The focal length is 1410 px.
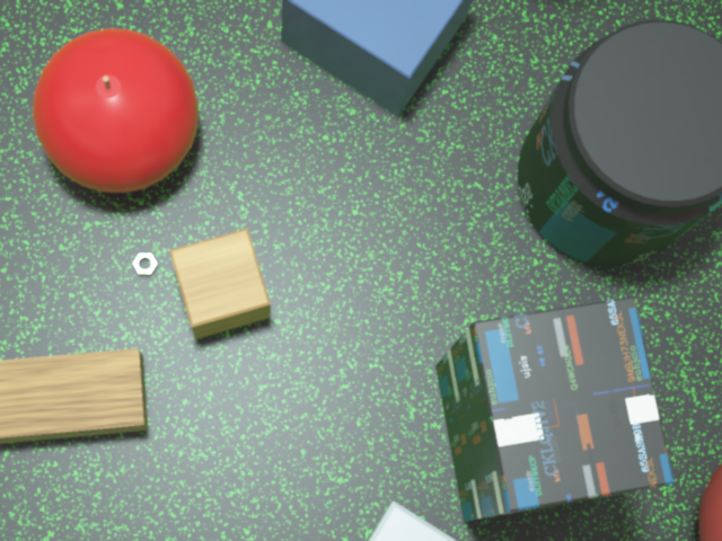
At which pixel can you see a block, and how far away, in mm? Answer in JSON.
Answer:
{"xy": [63, 396], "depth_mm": 627}

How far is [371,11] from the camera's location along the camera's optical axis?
2.098 ft

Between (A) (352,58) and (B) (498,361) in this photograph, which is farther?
(A) (352,58)

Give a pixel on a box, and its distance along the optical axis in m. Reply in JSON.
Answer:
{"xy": [552, 409], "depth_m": 0.540}

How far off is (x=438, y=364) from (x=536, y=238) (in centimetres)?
8.1

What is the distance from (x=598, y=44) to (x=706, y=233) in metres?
0.143

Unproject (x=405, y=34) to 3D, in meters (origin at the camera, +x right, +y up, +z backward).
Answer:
(0.020, 0.107, -0.638)

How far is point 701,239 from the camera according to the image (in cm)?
68.8

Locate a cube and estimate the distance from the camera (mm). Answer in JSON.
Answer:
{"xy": [221, 283], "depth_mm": 631}

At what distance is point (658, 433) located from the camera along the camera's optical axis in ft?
1.774

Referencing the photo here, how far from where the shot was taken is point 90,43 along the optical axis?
622 millimetres

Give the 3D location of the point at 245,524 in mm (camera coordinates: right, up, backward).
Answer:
(-53, -116, -646)

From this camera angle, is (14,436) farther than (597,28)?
No

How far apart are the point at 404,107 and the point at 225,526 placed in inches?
8.60

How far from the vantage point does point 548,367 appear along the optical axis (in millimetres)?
543

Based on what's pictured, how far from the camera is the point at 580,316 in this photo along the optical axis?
54.8cm

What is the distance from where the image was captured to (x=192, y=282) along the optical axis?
63.0 cm

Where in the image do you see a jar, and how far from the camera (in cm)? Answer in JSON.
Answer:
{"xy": [639, 142], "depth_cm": 58.1}

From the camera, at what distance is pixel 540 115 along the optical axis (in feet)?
2.098

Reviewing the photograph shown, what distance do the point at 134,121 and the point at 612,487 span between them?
0.255m
